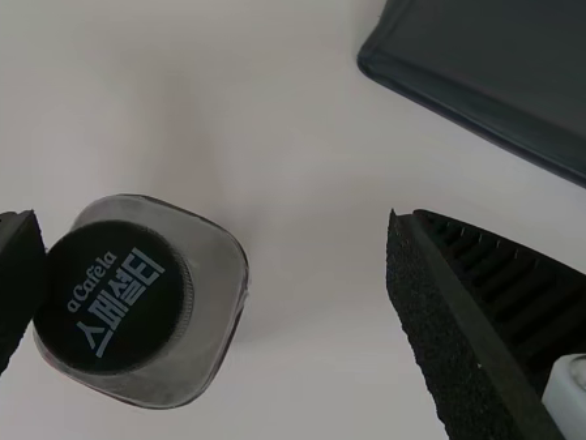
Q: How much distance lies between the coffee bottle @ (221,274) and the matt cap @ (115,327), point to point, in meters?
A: 0.050 meters
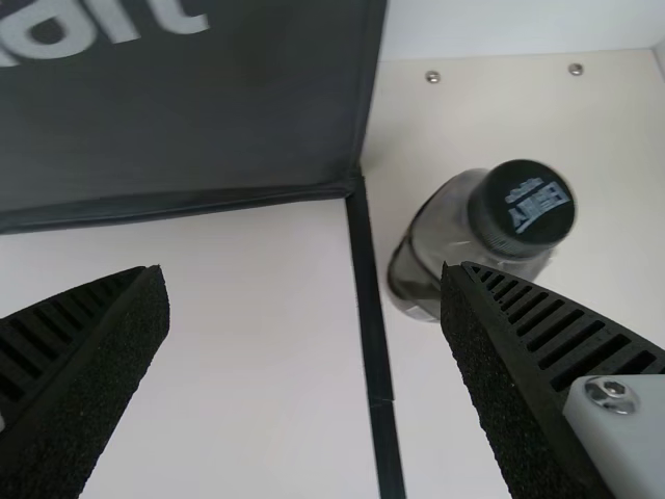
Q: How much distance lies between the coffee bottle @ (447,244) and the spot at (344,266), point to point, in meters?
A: 0.138 meters
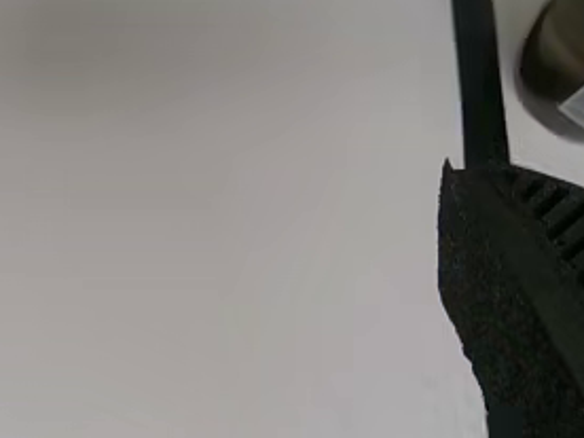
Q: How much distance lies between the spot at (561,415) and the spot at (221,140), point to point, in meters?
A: 0.274 meters
